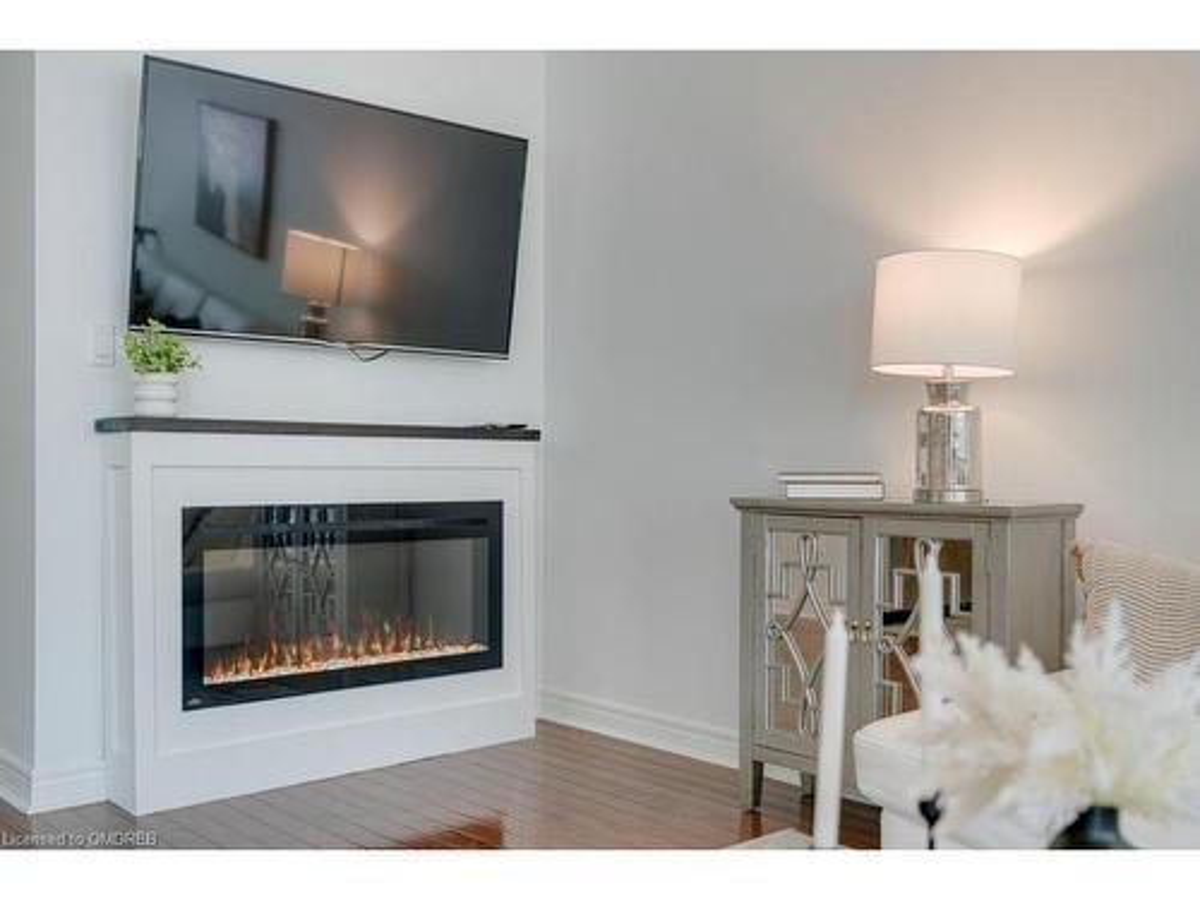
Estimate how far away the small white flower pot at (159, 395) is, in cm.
328.1
